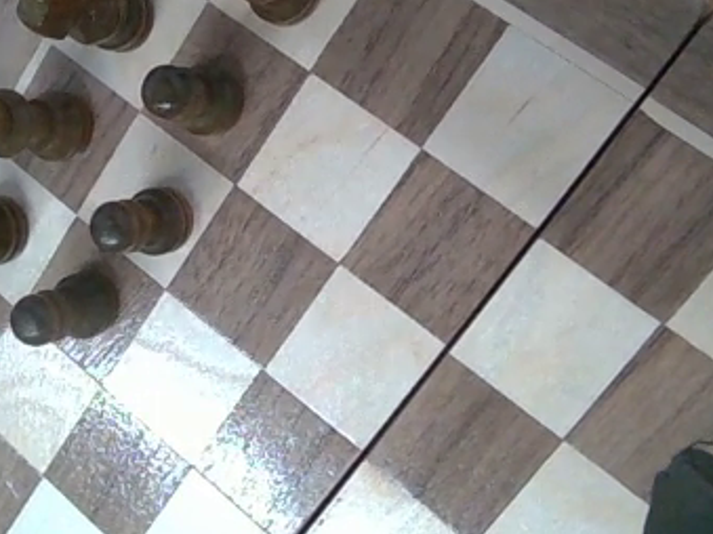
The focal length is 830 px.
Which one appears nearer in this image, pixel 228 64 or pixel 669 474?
pixel 669 474

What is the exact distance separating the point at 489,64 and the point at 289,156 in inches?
1.84

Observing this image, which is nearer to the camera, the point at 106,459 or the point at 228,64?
the point at 228,64

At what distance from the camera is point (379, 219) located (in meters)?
0.179

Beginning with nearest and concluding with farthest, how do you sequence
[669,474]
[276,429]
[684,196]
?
1. [669,474]
2. [684,196]
3. [276,429]

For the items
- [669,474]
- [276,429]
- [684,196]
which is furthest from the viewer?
[276,429]

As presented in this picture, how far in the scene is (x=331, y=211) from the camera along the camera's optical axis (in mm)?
181

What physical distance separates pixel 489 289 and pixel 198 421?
0.074m

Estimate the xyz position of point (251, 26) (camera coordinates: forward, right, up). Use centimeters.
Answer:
(18.0, -2.4, 5.4)

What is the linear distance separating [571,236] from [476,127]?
0.094 feet

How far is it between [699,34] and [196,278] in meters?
0.116

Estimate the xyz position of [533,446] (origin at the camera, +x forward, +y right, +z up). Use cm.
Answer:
(17.8, 3.5, -3.6)

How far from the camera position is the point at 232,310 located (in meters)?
0.189

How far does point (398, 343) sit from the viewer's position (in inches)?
7.14

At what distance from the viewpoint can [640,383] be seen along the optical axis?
0.565 ft

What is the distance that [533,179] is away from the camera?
0.171 m

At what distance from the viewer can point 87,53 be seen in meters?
0.190

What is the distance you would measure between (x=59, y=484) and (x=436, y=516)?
9.4 cm

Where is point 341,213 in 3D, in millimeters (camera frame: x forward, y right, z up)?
(180, -4, 12)

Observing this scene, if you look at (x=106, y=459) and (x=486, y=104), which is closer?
(x=486, y=104)

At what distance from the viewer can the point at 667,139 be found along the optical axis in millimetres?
164

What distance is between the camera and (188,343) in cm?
19.3

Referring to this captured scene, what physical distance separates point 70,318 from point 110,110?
0.166 feet
